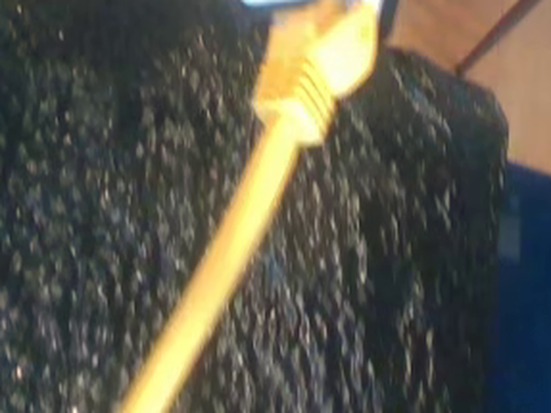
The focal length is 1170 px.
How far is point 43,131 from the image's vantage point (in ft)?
1.63

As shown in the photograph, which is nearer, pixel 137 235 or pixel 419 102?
pixel 137 235

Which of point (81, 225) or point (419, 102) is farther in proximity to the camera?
point (419, 102)

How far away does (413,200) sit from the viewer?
575 millimetres

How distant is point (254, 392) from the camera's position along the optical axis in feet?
1.68

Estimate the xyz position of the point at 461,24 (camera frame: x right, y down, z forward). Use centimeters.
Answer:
(28.6, -28.0, 177.9)

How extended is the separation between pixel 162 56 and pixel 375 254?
137 millimetres

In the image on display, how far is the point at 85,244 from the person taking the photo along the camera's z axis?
0.49 meters

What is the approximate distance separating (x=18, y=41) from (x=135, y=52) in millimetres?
53

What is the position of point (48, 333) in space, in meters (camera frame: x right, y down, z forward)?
(-0.092, 0.051, 0.480)

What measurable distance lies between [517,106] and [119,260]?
1.43 m

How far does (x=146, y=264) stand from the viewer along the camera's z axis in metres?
0.50

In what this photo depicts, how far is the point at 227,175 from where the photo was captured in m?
0.53

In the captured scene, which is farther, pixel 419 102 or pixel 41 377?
pixel 419 102

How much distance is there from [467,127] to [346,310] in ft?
0.42

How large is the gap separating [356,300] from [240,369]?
6.8 cm

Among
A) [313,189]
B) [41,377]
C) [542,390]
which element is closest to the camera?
[41,377]

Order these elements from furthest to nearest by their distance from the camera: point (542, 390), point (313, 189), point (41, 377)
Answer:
point (542, 390) > point (313, 189) > point (41, 377)

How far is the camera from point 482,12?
180.1 centimetres

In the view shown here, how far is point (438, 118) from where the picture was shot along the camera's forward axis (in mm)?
597

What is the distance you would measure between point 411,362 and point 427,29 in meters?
1.25

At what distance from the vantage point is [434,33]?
1752 mm

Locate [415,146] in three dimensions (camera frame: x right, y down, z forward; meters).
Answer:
(0.070, -0.030, 0.584)
